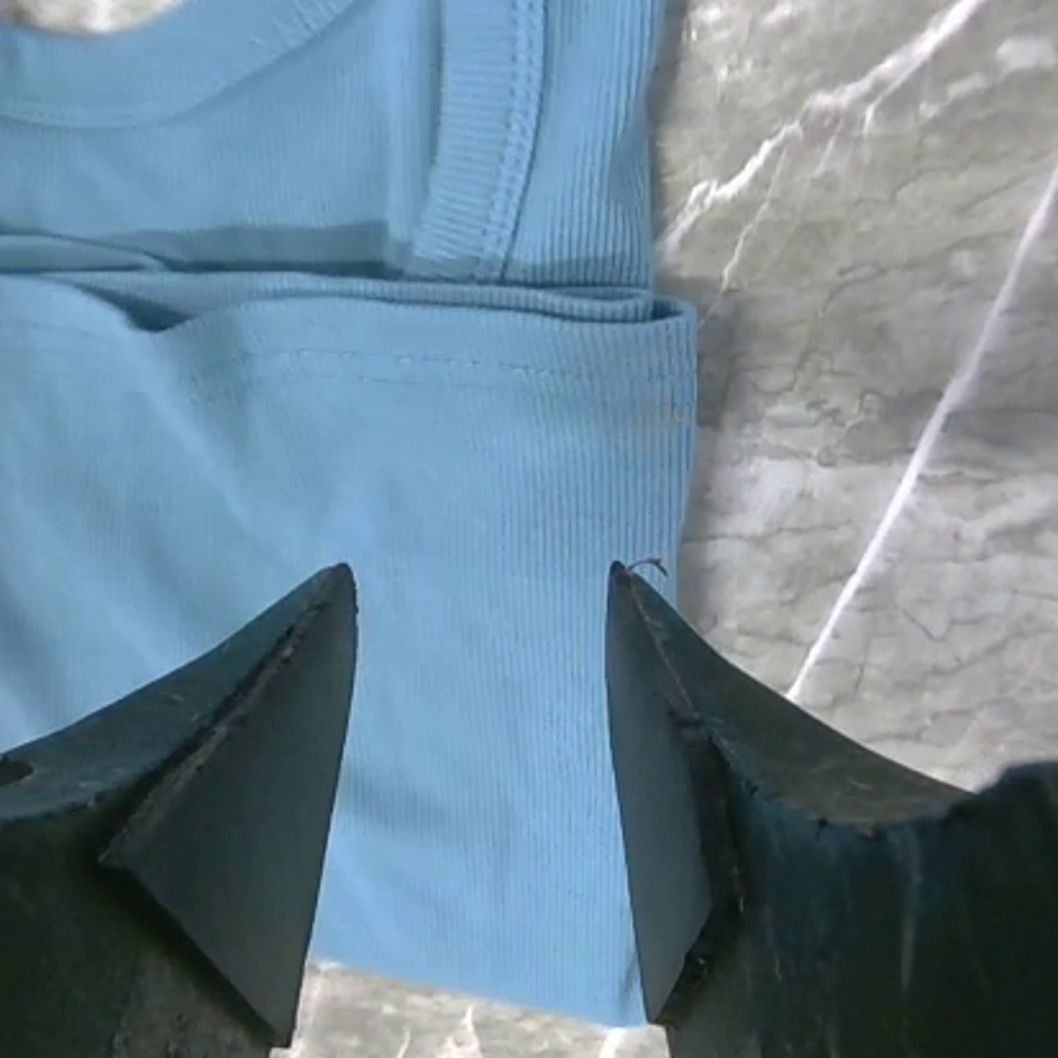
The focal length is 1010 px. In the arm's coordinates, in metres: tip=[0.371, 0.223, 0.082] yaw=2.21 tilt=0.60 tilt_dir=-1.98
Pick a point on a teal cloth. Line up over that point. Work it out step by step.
Teal cloth: at (226, 295)
Going straight down, the gripper lands at: (569, 481)
Error right in the image ≈ -0.073 m
Error up in the image ≈ 0.031 m
Image right, in the arm's axes = (cos(yaw), sin(yaw)) = (cos(2.21), sin(2.21)) = (-0.597, 0.803)
Image up, in the arm's axes = (-sin(yaw), cos(yaw)) = (-0.803, -0.597)
Move = error right × image right + error up × image up = -0.073 × (-0.597, 0.803) + 0.031 × (-0.803, -0.597) = (0.019, -0.077) m
New position = tip + move = (0.371, 0.223) + (0.019, -0.077) = (0.390, 0.146) m
Distance to move = √(0.019² + (-0.077)²) = 0.079 m
Lined up to begin with (within 0.02 m)? 0.079 ≥ 0.02, so no
